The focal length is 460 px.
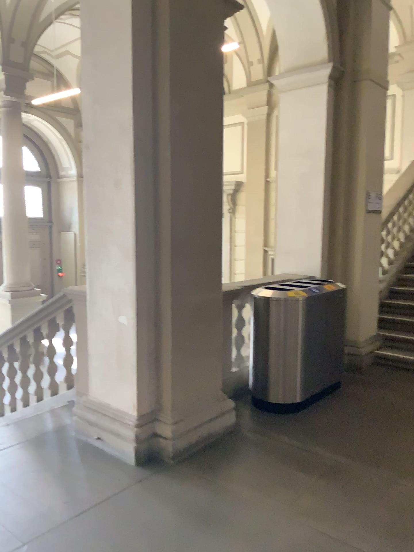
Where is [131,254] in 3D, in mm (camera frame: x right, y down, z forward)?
(-488, -101, 2994)

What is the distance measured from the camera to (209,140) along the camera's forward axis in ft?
10.5

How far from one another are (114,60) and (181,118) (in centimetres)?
56

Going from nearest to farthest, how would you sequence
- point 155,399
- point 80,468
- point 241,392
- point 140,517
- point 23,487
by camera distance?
point 140,517
point 23,487
point 80,468
point 155,399
point 241,392

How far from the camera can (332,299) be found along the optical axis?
4.06 meters

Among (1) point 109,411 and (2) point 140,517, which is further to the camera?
(1) point 109,411

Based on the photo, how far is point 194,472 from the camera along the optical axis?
289 centimetres

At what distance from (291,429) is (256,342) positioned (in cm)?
84

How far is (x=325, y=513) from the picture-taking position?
8.12 ft

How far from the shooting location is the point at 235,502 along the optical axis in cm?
257

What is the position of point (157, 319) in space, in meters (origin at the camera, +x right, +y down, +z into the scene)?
(-0.33, 0.34, 3.12)

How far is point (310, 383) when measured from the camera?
13.0 feet

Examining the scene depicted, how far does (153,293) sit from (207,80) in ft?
4.99

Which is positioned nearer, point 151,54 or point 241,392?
point 151,54

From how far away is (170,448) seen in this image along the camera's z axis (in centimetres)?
304

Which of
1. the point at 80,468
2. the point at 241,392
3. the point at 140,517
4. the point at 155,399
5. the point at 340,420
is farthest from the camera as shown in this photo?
the point at 241,392

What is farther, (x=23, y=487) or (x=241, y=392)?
(x=241, y=392)

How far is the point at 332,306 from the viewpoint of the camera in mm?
4094

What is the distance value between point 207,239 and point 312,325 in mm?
1307

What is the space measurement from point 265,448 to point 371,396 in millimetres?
1494

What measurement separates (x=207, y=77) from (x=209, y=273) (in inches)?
53.6

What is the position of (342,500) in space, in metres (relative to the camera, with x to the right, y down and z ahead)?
(0.77, 1.30, 2.59)

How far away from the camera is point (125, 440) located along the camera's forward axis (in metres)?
3.07
